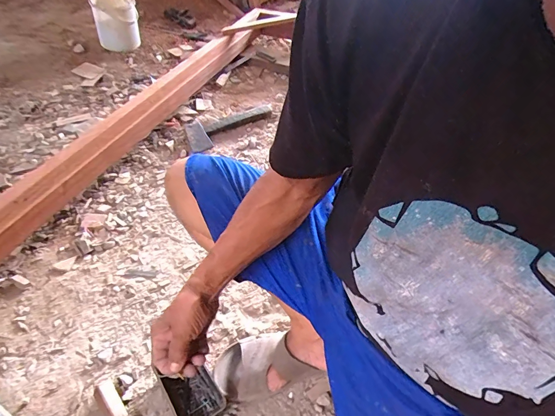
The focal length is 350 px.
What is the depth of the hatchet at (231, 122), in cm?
123.2
